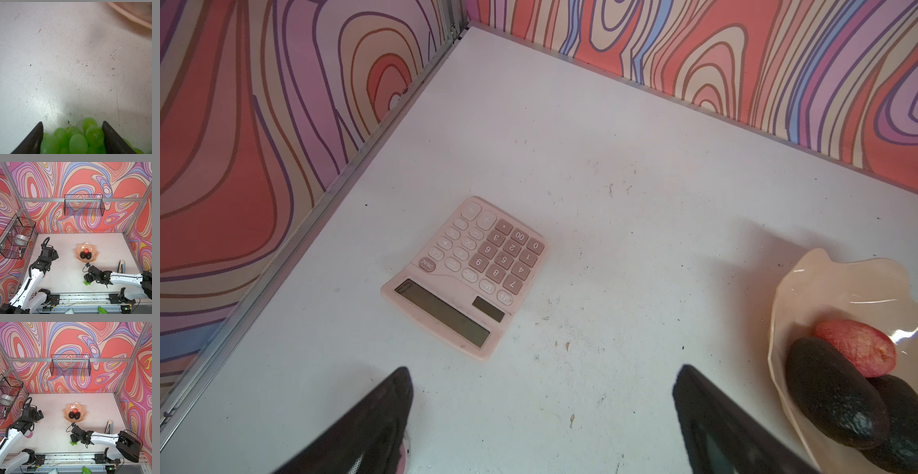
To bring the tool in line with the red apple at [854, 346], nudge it right.
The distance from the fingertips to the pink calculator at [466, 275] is 200 millimetres.
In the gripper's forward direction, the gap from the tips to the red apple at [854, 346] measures 132 millimetres.
